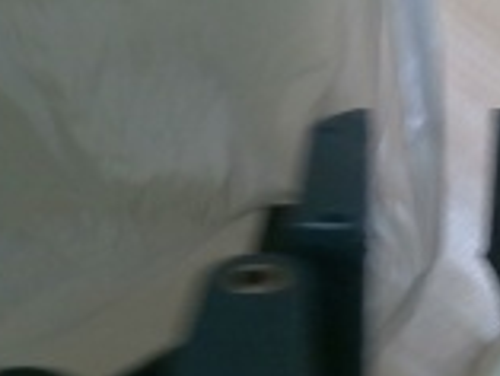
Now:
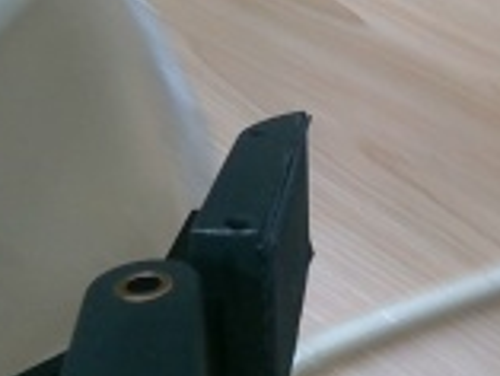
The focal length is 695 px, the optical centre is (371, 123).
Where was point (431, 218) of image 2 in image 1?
out of view
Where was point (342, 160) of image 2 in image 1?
out of view
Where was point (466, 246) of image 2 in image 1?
out of view
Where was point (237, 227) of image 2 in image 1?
on the gripper
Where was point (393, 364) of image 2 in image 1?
out of view
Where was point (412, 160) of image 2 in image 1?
out of view
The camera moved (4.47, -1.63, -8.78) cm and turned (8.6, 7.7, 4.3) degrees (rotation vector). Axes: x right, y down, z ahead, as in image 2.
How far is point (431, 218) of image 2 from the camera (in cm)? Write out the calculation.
Match in image 1: out of view, so can't triangulate
Depth by eye ≈ 25.9 cm
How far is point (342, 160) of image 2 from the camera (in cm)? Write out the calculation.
Match in image 1: out of view, so can't triangulate
Depth by eye ≈ 27.1 cm
